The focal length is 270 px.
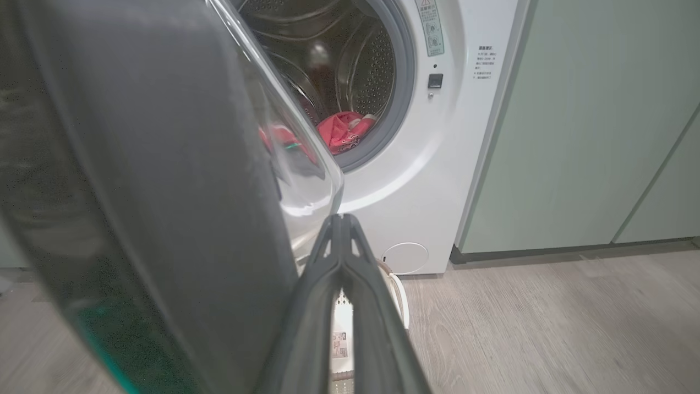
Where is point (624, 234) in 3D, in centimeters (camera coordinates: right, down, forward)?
(73.7, 10.0, 68.8)

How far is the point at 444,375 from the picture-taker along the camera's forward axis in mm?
524

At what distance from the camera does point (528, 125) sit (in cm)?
49.6

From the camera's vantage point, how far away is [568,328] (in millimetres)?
599

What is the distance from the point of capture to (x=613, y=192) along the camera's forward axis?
23.76 inches

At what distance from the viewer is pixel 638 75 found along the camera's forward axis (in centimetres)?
45.4

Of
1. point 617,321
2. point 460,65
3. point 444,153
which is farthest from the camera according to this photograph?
point 617,321

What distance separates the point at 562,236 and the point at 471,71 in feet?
1.732

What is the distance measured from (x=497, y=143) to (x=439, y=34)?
0.749 feet

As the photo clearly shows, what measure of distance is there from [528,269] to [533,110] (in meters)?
0.488

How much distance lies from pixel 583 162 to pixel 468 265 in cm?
37.8

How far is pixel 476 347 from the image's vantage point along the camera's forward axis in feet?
1.872

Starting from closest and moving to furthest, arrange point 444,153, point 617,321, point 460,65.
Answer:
1. point 460,65
2. point 444,153
3. point 617,321

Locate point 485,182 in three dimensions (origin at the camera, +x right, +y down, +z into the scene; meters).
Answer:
(0.281, -0.029, 0.562)

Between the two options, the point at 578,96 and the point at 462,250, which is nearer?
the point at 578,96

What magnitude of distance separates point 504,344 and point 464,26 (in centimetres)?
62.8

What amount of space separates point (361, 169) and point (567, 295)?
645 millimetres

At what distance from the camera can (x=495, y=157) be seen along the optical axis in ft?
1.739

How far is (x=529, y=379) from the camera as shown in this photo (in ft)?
1.674

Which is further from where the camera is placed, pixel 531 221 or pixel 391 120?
pixel 531 221

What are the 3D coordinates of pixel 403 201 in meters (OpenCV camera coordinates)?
(0.110, 0.008, 0.560)

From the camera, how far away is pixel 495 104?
1.551 feet
